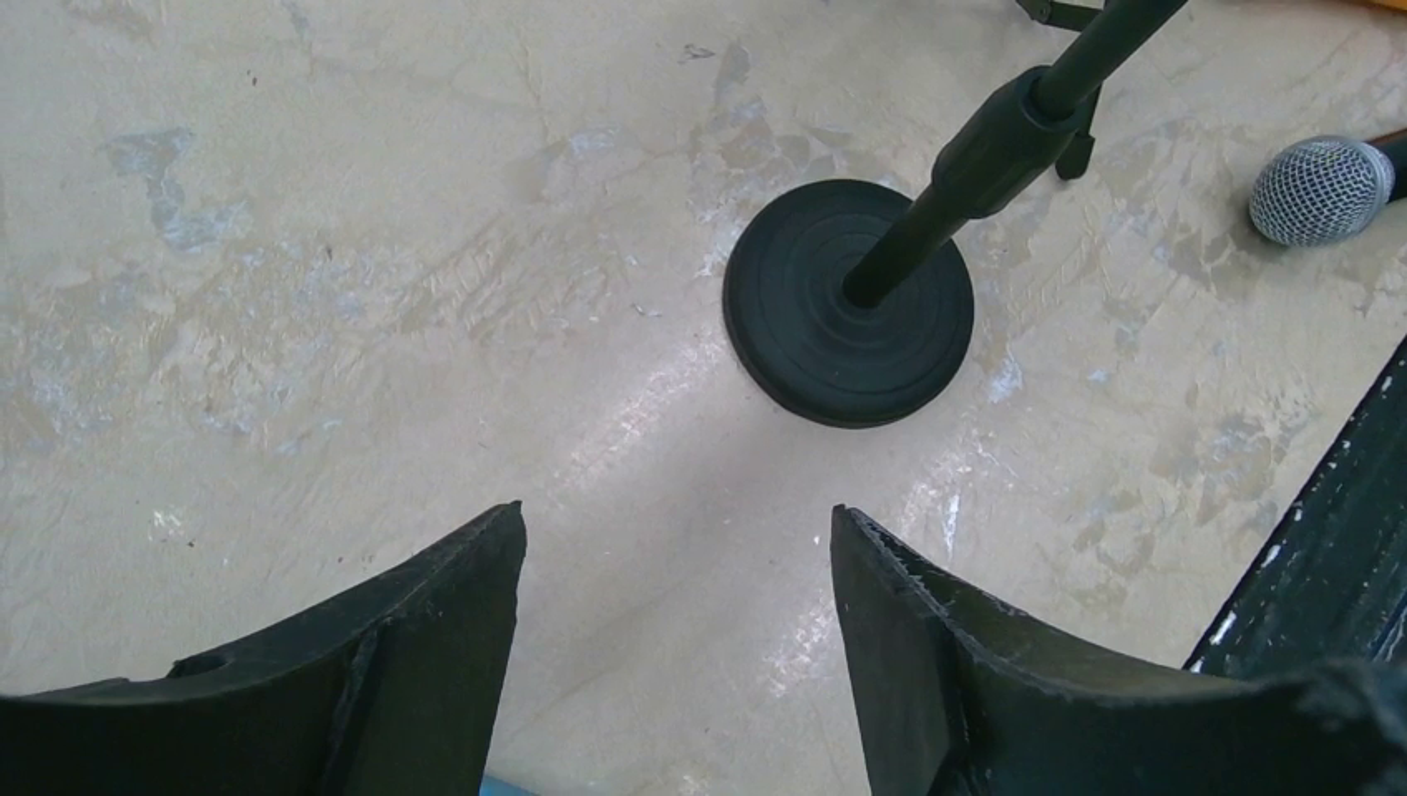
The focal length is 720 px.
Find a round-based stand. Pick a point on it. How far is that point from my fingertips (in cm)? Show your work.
Where the fingertips would meet: pixel (675, 521), depth ≈ 14.8 cm
Round-based stand: pixel (851, 364), depth ≈ 29.8 cm
Forward = object depth - fingertip depth = 29.8 - 14.8 = 15.0 cm
Right of the fingertips ≈ 6.5 cm
Down from the fingertips ≈ -4.1 cm
Total distance = √(forward² + right² + down²) = √(15.0² + 6.5² + (-4.1)²) = 16.9 cm
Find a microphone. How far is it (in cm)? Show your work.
Position in the image: (1331, 181)
Edges: (1325, 136), (1333, 242)
Span in the image = √((1333 - 1325)² + (242 - 136)²) = 106 px
Physical span ≈ 4.8 cm
Distance = focal length × physical span / span in the image = 720 × 4.8 / 106 = 32.6 cm
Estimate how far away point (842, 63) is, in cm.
34.0
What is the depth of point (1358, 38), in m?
0.40
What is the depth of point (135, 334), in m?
0.27
